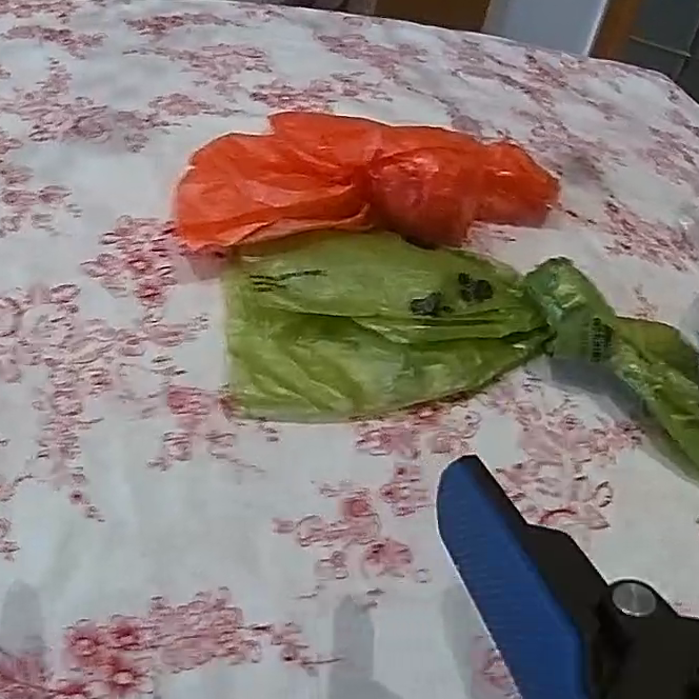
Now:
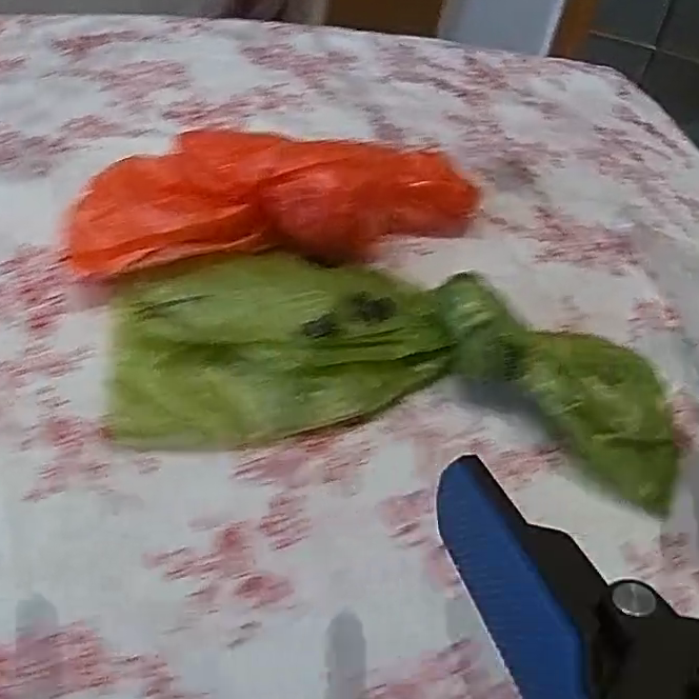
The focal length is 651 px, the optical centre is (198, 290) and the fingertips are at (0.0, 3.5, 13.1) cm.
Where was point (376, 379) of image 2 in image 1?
[478, 356]
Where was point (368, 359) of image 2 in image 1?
[473, 336]
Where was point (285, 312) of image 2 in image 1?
[393, 289]
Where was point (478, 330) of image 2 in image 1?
[573, 311]
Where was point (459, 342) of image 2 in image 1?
[553, 323]
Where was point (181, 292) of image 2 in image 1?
[293, 266]
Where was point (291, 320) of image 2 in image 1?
[399, 297]
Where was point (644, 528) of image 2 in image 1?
out of view
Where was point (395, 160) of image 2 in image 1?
[480, 150]
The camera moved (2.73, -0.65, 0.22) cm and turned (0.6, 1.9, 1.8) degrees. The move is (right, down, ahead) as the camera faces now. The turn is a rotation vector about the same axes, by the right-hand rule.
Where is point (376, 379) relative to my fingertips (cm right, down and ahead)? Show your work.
Match in image 1: (478, 356)
Lens distortion: too large to triangulate
Depth ≈ 18.1 cm
Right of the camera ≈ 5.1 cm
Down from the camera ≈ 2.6 cm
From the fingertips = (right, down, depth) - fingertips = (5.1, 2.6, 18.1) - (0.0, 3.5, 13.1) = (5.1, -0.9, 5.0) cm
Would closing now pinch that exact spot? no
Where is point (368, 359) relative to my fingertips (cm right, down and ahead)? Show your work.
Match in image 1: (473, 336)
Lens distortion: too large to triangulate
Depth ≈ 18.2 cm
Right of the camera ≈ 4.9 cm
Down from the camera ≈ 2.0 cm
From the fingertips = (right, down, depth) - fingertips = (4.9, 2.0, 18.2) - (0.0, 3.5, 13.1) = (4.9, -1.5, 5.1) cm
Would closing now pinch that exact spot? no
